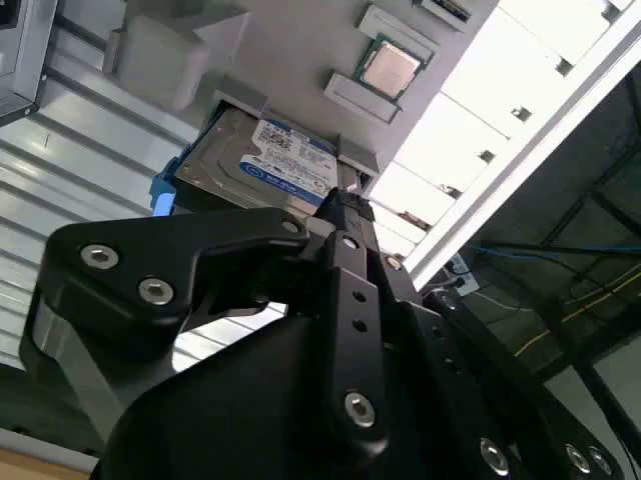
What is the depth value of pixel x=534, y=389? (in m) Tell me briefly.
Measured from the camera, pixel x=534, y=389 is 0.093 m away.
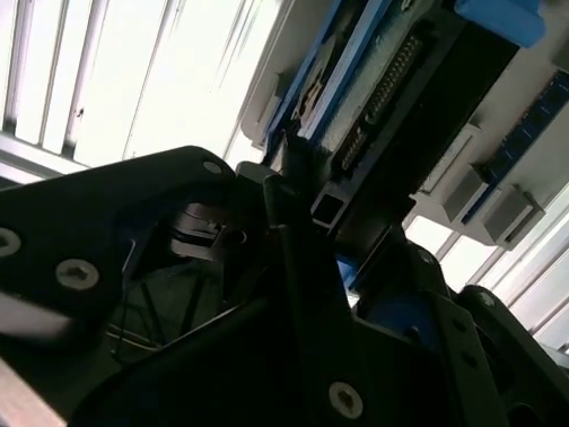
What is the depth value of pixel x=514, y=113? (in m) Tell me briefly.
Measured from the camera, pixel x=514, y=113 is 0.271 m away.
